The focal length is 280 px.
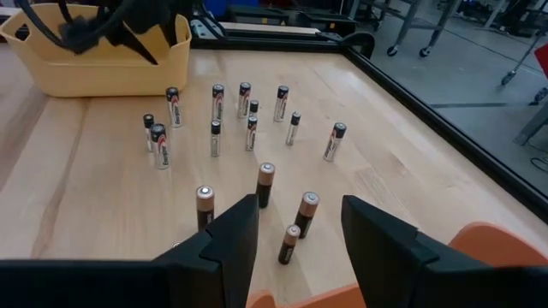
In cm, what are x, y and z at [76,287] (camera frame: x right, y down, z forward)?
(-2.6, 1.7, 3.6)

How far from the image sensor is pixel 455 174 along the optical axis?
338 mm

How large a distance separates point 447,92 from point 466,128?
580 mm

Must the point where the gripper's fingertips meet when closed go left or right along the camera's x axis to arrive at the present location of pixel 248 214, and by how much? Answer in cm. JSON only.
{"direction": "left", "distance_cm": 1.9}

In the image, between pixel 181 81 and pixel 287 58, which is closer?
pixel 181 81

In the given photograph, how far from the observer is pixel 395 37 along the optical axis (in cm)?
327.5

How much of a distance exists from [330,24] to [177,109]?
1945 mm

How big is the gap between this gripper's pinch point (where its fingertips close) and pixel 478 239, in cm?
14.6

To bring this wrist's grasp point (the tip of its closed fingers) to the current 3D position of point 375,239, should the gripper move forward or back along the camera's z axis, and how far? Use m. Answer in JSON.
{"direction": "back", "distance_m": 0.032}

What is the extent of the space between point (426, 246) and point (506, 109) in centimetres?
298.5

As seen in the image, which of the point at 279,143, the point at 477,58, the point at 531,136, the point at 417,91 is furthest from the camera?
the point at 477,58

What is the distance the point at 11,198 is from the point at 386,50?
10.988 feet

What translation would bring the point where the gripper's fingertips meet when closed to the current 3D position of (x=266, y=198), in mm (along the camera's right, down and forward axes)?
(-19, 21, 142)

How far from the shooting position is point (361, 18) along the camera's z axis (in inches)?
131.82

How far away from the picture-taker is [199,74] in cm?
43.9

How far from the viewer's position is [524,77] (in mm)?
2996

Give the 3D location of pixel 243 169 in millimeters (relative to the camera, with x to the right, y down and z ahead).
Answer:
(-34, 16, 292)

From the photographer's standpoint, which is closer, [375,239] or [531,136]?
[375,239]

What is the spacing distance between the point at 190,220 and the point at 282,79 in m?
0.31

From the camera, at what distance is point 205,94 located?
397 millimetres

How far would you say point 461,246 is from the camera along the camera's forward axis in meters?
0.18

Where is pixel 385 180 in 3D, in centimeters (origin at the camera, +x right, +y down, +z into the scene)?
(12.3, 2.8, 31.2)

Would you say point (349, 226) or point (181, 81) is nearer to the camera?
point (349, 226)

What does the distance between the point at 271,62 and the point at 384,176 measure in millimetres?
315

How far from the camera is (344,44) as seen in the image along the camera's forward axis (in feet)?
1.96

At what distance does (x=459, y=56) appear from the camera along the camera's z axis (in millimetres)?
3246

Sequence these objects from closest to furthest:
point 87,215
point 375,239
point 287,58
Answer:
point 375,239 → point 87,215 → point 287,58
